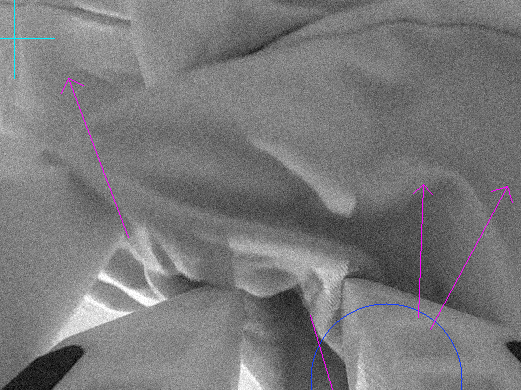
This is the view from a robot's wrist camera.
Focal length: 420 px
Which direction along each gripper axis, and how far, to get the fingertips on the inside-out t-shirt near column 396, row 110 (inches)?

0.8 in to the right, 1.6 in up, 0.4 in forward.

